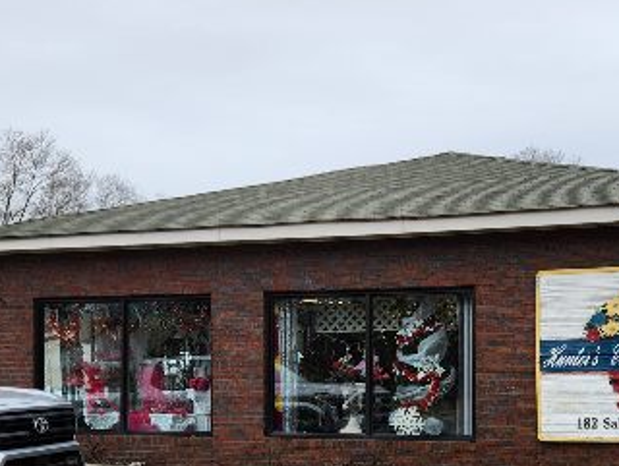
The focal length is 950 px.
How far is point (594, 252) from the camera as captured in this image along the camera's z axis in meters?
10.3

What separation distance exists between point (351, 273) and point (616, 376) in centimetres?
338

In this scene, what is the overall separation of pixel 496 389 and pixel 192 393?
402 centimetres

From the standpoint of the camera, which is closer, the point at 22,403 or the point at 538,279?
the point at 22,403

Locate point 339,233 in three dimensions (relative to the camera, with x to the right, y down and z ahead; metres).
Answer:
(0.36, 0.01, 11.13)

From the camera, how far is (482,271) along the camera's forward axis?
10802 mm

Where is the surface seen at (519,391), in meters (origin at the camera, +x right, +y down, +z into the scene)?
(2.36, 1.77, 10.41)

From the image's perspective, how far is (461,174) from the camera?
14.0 meters

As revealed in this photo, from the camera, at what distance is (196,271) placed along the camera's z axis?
40.4 ft

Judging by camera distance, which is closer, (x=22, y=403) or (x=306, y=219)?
(x=22, y=403)

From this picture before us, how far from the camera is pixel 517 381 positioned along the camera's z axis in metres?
10.4

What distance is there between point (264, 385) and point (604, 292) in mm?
4284

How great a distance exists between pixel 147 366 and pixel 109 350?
62 cm

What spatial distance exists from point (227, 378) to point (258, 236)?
5.98 feet

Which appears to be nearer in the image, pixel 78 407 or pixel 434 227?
pixel 434 227

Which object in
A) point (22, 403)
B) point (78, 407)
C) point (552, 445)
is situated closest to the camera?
point (22, 403)

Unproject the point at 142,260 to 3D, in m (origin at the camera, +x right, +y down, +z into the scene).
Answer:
(-2.11, 0.38, 12.60)

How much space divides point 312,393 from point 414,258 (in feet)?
7.00

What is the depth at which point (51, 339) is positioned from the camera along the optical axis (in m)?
13.2

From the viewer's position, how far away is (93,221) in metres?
13.7

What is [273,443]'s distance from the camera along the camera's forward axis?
1158 centimetres

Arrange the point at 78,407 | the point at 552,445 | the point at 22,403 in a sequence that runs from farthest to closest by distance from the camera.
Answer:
the point at 78,407, the point at 552,445, the point at 22,403

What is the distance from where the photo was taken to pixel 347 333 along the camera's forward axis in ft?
38.1
